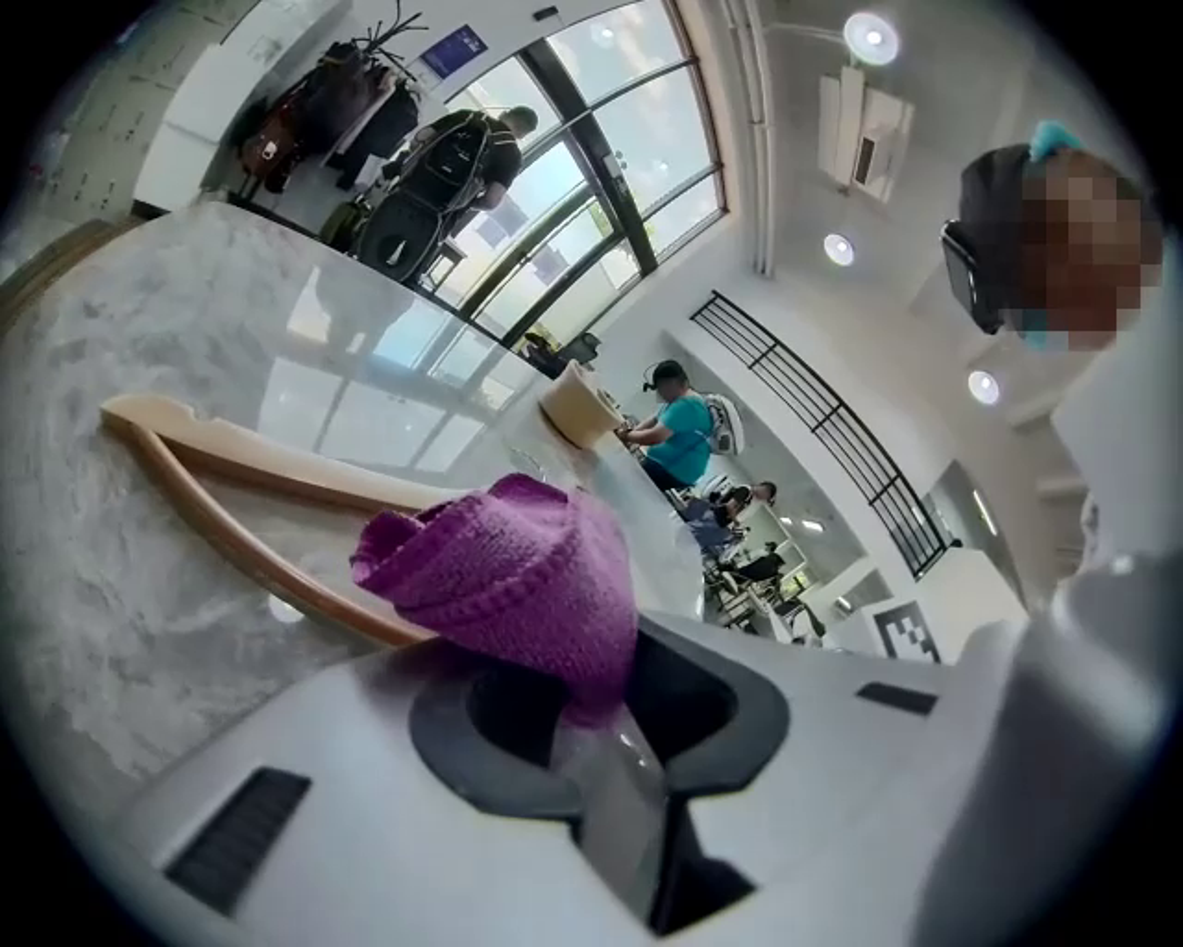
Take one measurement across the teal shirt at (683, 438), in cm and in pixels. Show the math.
Actual size ≈ 52.8 cm
Edges: (673, 474), (695, 397)
Size in the image = sqrt((695 - 673)^2 + (474 - 397)^2) = 80 px
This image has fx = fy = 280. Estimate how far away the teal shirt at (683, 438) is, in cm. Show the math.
Depth = focal length * actual size / size in the image = 280 * 52.8 / 80 = 184.8 cm
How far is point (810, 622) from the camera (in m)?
2.714
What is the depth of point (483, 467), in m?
0.229
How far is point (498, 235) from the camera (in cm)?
244.4
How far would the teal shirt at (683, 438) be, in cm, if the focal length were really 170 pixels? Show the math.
Depth = focal length * actual size / size in the image = 170 * 52.8 / 80 = 112.2 cm
